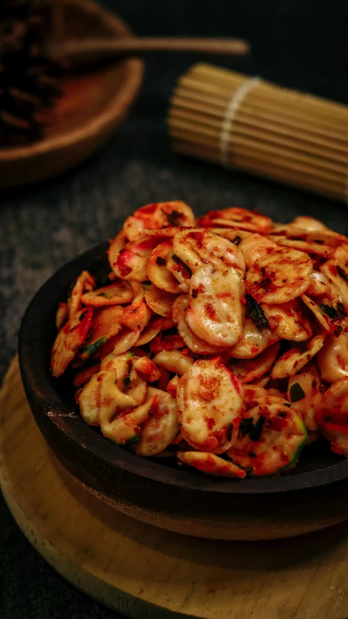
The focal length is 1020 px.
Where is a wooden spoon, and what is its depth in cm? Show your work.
Pixel: (143, 47)
Opposite edges: (50, 50), (248, 44)
Span in pixels = √((248 − 50)² + (50 − 44)²) = 198 px
Physical span ≈ 12.0 cm
Distance from the camera = focal length × physical span ÷ span in pixels = 1020 × 12.0 ÷ 198 = 61.8 cm
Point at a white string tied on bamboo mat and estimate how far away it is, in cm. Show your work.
Pixel: (232, 116)
Opposite edges: (221, 162), (251, 78)
Span in pixels = √((251 − 221)² + (162 − 78)²) = 89 px
Physical span ≈ 5.2 cm
Distance from the camera = focal length × physical span ÷ span in pixels = 1020 × 5.2 ÷ 89 = 59.6 cm
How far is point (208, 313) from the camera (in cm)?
38.6
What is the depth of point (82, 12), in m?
0.651
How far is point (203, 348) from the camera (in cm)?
38.8
